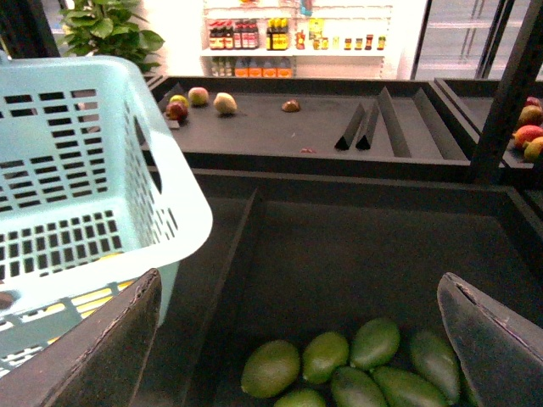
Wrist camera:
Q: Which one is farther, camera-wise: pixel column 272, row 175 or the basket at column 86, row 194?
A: pixel column 272, row 175
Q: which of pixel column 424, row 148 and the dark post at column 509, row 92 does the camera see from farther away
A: pixel column 424, row 148
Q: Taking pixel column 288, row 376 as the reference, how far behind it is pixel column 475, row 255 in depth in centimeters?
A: 22.8
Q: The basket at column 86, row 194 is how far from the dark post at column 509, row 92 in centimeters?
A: 78.0
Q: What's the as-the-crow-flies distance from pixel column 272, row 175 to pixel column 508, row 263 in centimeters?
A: 53.1
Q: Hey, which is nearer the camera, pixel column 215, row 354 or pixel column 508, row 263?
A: pixel column 215, row 354
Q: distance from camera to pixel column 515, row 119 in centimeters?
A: 69.3
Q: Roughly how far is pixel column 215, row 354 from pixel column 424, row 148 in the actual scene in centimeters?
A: 85.3
